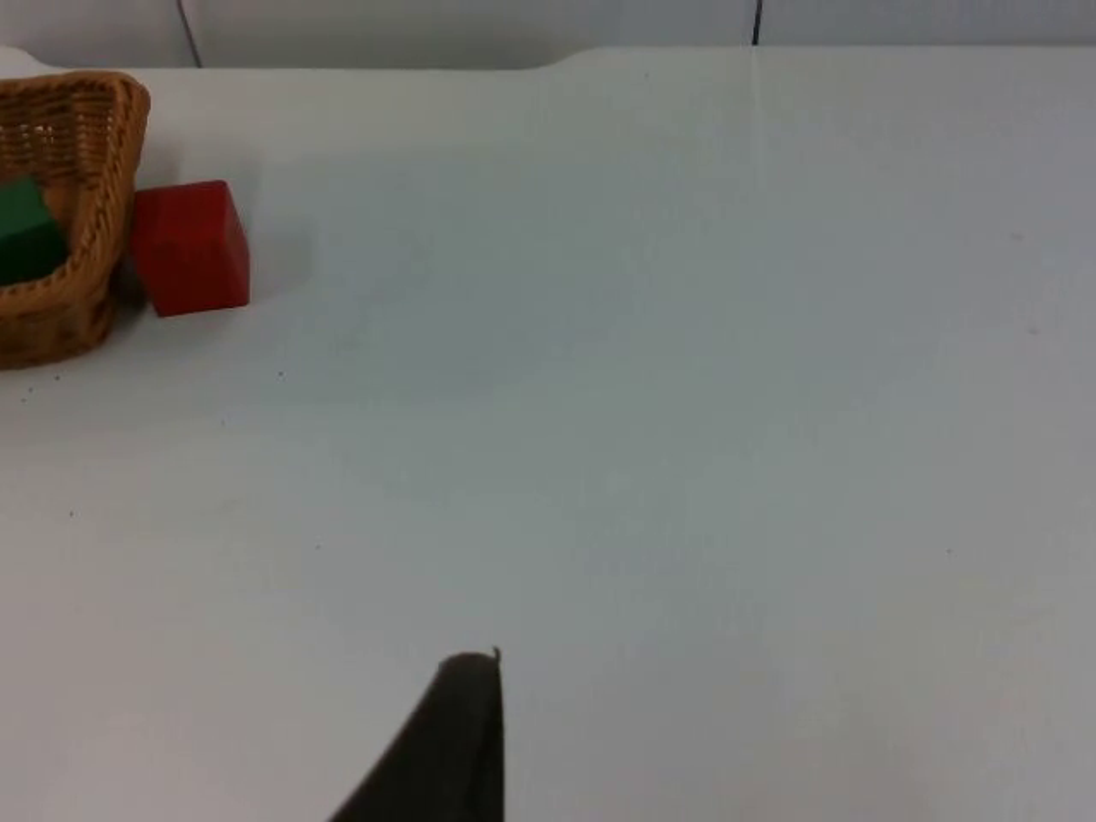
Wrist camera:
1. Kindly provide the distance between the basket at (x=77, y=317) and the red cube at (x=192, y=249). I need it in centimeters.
Approx. 6.5 cm.
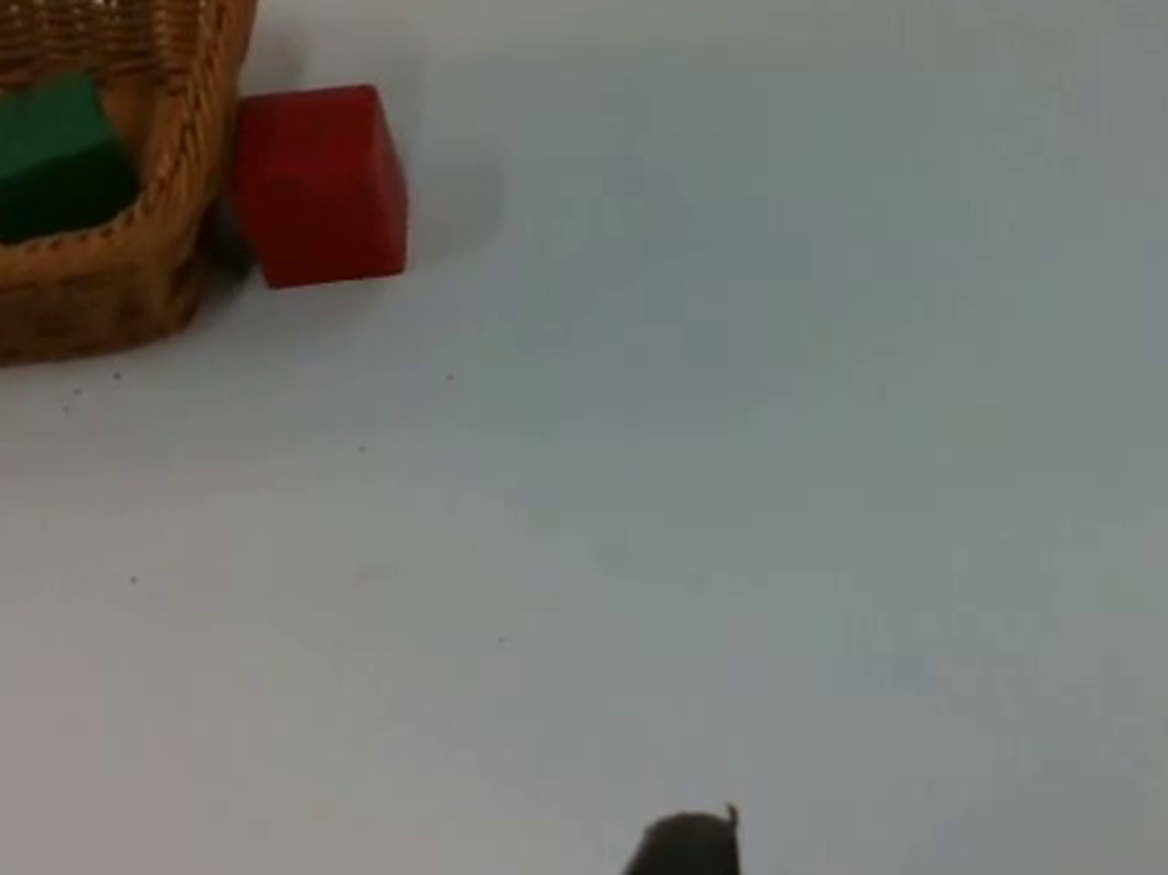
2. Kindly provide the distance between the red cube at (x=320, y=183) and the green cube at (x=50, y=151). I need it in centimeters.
Approx. 8.5 cm.
